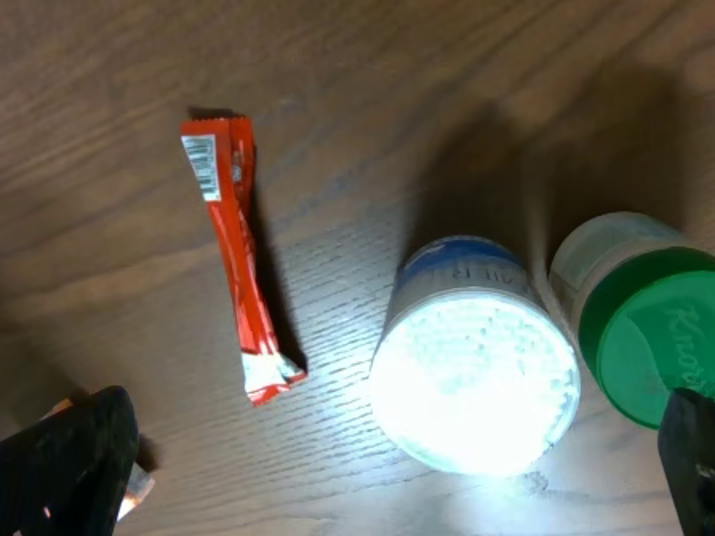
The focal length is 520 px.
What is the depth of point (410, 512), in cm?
32.0
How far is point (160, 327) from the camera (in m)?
0.29
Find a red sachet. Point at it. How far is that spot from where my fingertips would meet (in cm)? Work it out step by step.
Where the fingertips would meet: pixel (390, 436), depth: about 9.5 cm
Red sachet: pixel (216, 138), depth: about 24.9 cm
Ahead = object depth - fingertip depth = 24.9 - 9.5 = 15.4 cm
Right of the fingertips: about -8.4 cm
Down from the fingertips: about -8.6 cm
Total distance = sqrt(ahead^2 + right^2 + down^2) = sqrt(15.4^2 + (-8.4)^2 + (-8.6)^2) = 19.5 cm
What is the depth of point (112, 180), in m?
0.27
